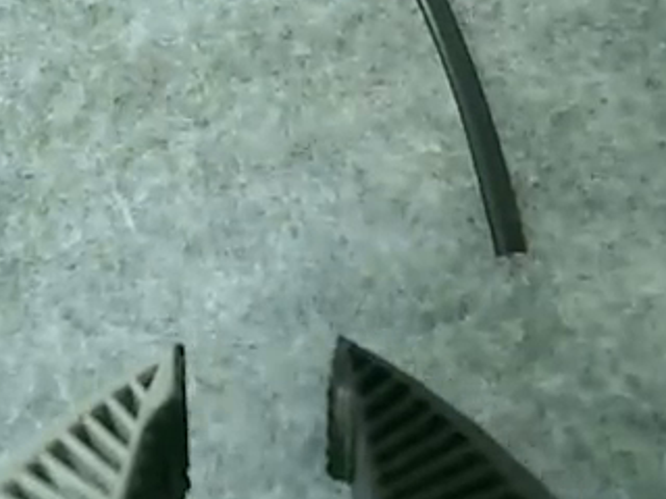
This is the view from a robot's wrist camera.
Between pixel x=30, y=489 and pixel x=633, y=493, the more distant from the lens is pixel x=633, y=493.
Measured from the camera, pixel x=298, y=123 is 18 cm away.
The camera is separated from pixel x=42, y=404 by 17 cm.
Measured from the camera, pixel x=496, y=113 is 18 cm away.
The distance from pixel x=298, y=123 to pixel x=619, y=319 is 7 cm.
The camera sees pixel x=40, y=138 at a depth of 18 cm.
